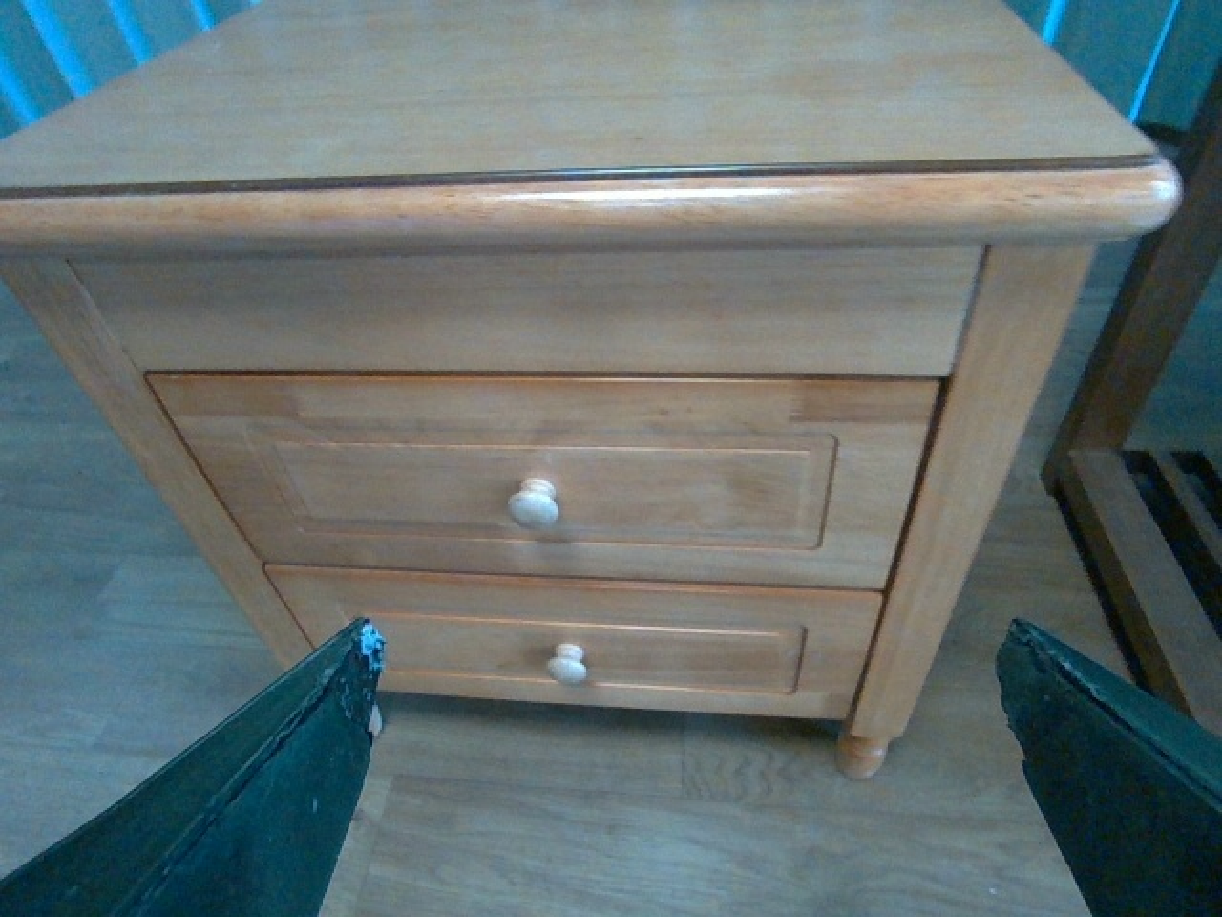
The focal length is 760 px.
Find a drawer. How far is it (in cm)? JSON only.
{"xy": [382, 490], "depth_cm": 40.5}
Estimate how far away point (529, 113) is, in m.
0.317
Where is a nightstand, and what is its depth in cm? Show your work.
Position in the image: (573, 96)
Endpoints: (86, 388), (1039, 388)
Apparent size = 1039 - 86 = 953 px
Physical size ≈ 44.3 cm
Depth = focal length * physical size / apparent size = 760 * 44.3 / 953 = 35.3 cm
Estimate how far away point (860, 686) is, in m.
0.502
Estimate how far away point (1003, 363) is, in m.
0.306
